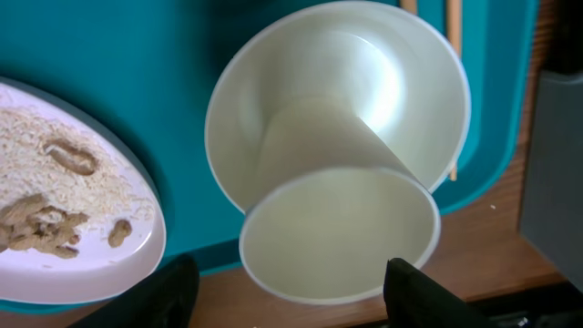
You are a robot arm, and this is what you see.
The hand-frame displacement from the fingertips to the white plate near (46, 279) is 20 cm left, 11 cm down and 10 cm forward.
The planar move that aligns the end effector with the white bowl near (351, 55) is 3 cm right and 6 cm up.
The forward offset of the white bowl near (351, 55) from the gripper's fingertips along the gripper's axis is 9 cm.
